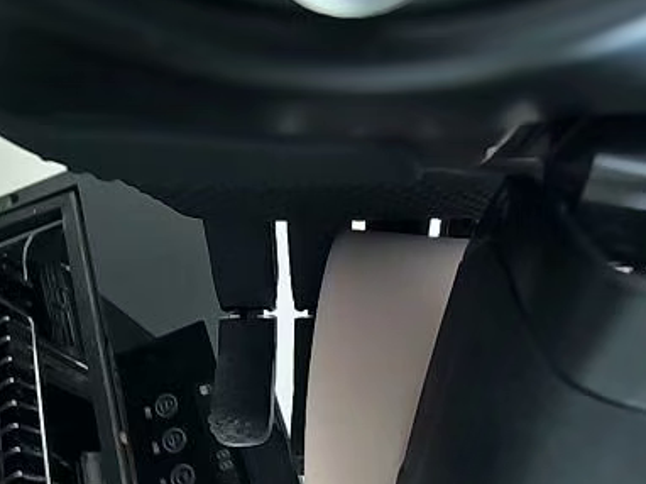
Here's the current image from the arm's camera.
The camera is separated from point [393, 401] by 9.5 centimeters.
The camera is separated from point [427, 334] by 9.9 centimeters.
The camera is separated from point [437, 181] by 8.5 centimeters.
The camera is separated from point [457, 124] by 5.2 centimeters.
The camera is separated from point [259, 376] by 14.5 centimeters.
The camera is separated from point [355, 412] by 9.5 centimeters.
